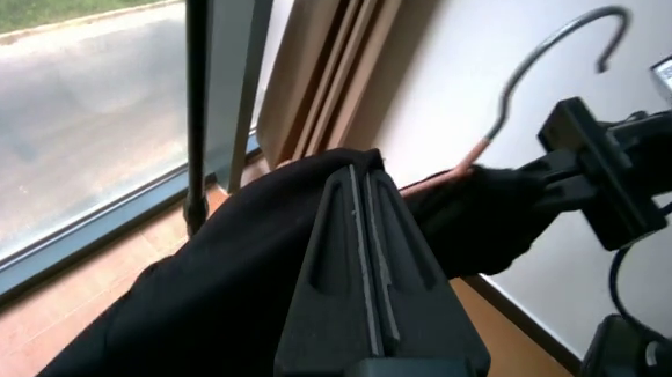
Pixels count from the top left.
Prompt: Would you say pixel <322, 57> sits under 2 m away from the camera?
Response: yep

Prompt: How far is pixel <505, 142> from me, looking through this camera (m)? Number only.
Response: 1.21

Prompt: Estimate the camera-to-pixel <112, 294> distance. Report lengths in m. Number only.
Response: 1.15

